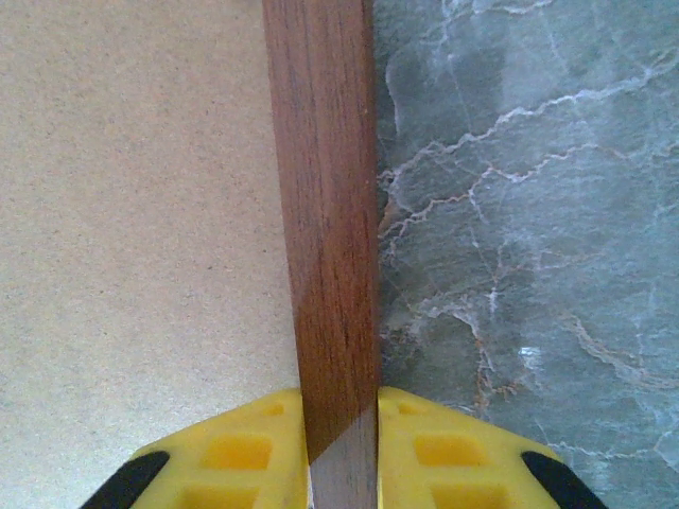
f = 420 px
Question: Tell me the distance between the camera and the point at (629,341).
Answer: ~0.085 metres

Question: Distance between the point at (16,91) and the point at (352,439) please
Answer: ~0.103 metres

Question: Checking: how far is the point at (153,432) from my camera right now?
Answer: ~0.118 metres

